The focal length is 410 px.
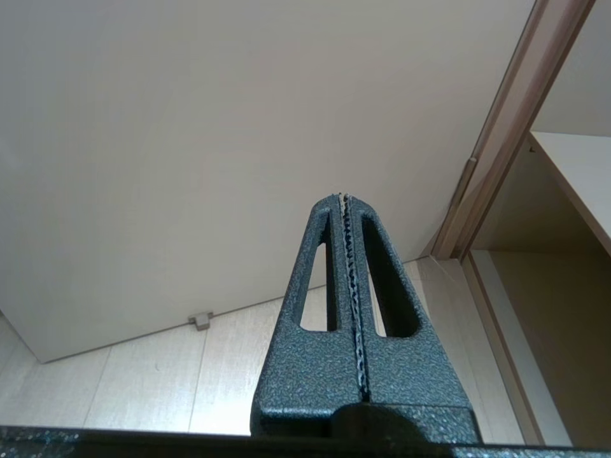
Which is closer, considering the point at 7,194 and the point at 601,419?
the point at 7,194

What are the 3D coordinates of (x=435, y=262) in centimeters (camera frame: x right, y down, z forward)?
(33.7, 8.6, 106.2)

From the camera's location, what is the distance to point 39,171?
503mm

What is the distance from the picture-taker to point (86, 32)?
0.42 metres

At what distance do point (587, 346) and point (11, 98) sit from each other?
3.530ft

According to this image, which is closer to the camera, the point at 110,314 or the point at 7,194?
the point at 7,194

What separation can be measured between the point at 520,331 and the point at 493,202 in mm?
285

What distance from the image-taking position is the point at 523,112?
0.76 m

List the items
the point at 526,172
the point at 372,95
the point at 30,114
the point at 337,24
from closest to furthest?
the point at 30,114 < the point at 337,24 < the point at 372,95 < the point at 526,172

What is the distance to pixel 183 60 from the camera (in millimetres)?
483

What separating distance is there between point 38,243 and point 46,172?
0.13 m

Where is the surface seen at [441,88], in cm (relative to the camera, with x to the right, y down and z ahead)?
(23.7, -24.7, 71.0)

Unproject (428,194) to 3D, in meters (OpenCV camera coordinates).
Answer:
(0.273, -0.076, 0.905)

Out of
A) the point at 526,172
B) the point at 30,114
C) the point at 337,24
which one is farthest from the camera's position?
the point at 526,172

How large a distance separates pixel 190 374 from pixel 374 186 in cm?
51.5

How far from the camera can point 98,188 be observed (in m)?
0.55

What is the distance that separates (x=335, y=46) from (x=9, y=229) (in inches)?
20.12

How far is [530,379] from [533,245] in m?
0.33

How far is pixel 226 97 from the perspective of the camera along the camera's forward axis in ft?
1.78

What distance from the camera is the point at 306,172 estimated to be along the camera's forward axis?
2.316 ft

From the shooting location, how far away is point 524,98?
0.74 m

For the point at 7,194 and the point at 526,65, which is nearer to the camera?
the point at 7,194

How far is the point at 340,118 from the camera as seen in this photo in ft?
2.16
